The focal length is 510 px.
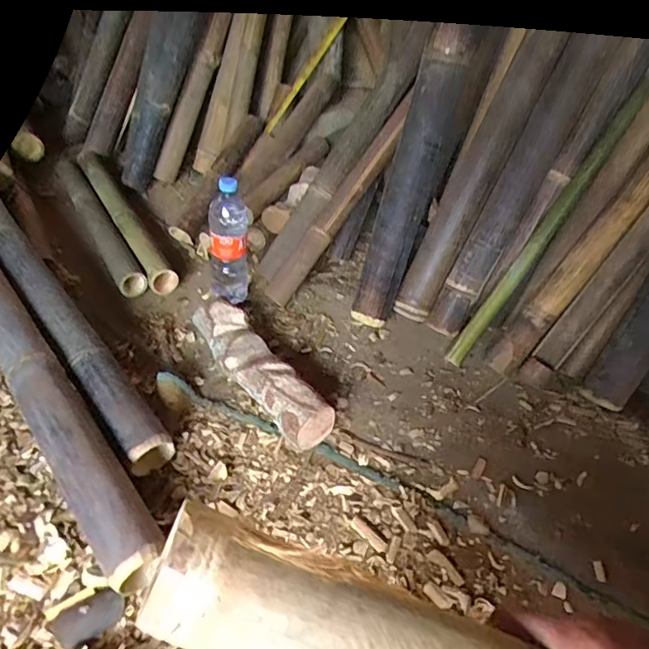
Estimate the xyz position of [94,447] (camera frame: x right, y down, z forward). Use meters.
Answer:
(-0.279, 0.149, 0.623)

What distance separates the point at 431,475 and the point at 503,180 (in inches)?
18.52

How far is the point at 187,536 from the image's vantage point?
0.262m

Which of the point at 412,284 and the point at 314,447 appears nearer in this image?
the point at 314,447

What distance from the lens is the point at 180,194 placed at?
1296 mm

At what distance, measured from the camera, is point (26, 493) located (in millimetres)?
652

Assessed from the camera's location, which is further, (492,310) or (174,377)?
(492,310)

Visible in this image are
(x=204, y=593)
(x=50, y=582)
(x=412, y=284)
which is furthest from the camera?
(x=412, y=284)

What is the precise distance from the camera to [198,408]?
0.769 m

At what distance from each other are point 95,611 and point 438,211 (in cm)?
79.0

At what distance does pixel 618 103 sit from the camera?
2.698 feet

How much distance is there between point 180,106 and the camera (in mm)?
1248

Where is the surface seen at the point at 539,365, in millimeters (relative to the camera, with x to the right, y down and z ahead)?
(339, 65, 812)

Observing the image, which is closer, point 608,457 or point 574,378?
point 608,457

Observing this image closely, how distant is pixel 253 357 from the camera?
801mm

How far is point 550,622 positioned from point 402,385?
0.514 metres

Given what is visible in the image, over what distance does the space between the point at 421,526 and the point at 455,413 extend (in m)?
0.200

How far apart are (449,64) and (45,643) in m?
0.864

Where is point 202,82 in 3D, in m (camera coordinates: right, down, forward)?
(-0.296, -0.588, 1.247)

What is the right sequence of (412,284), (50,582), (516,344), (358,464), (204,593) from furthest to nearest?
1. (412,284)
2. (516,344)
3. (358,464)
4. (50,582)
5. (204,593)

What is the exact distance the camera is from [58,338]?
2.503 feet

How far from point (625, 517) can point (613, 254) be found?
38.4 cm

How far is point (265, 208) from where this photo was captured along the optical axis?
3.326 ft
